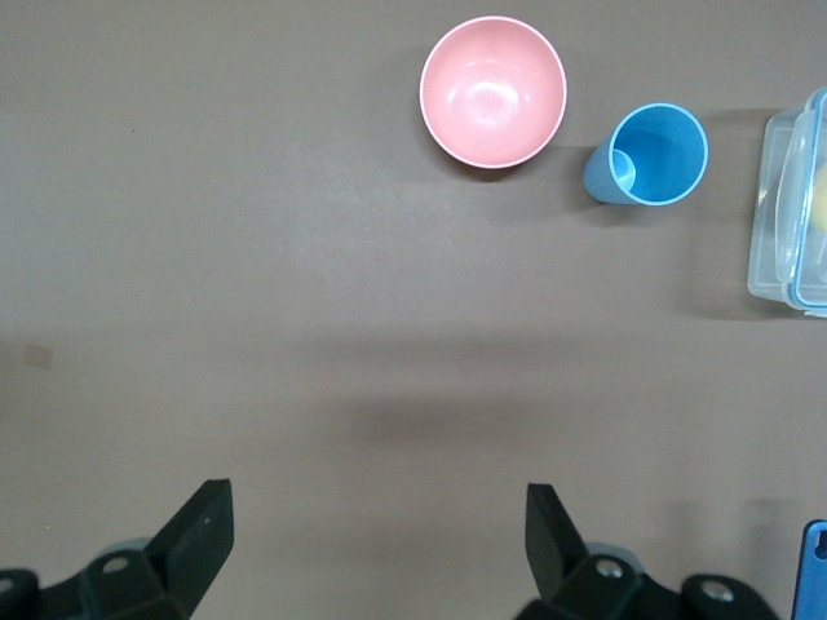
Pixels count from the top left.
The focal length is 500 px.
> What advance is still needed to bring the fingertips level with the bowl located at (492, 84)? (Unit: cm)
about 35.7 centimeters
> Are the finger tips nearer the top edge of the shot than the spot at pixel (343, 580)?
yes
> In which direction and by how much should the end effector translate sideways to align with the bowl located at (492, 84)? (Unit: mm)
right: 89 millimeters
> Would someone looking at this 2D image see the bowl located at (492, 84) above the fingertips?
yes
